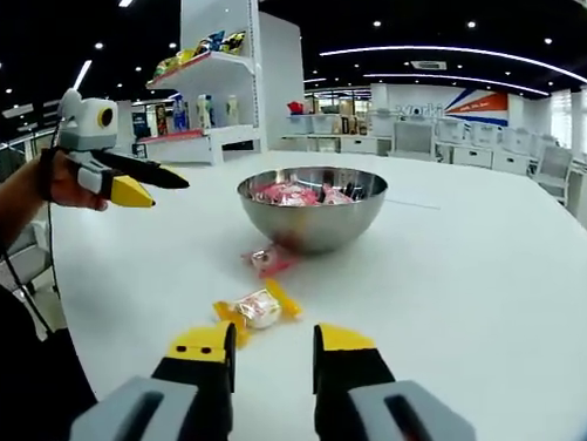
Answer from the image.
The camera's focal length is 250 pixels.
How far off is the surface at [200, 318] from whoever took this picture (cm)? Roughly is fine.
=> About 22 cm.
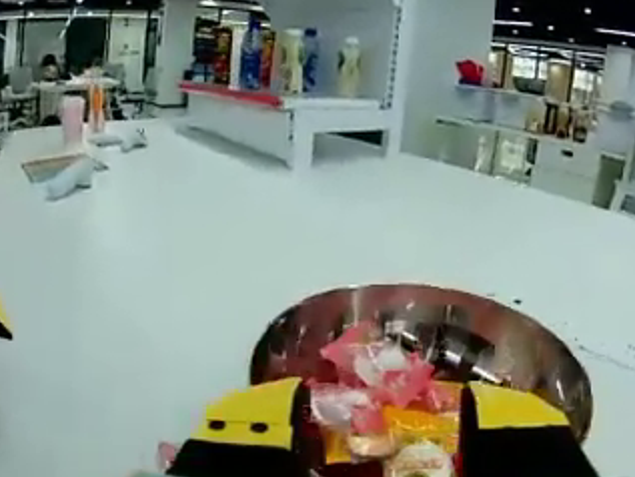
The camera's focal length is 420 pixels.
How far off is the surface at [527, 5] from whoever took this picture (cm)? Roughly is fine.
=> About 491 cm.
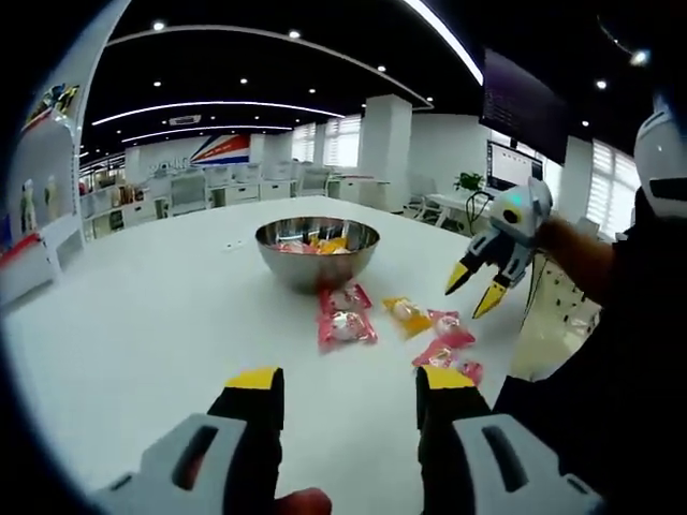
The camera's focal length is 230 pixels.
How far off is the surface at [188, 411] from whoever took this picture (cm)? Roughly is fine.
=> About 14 cm.
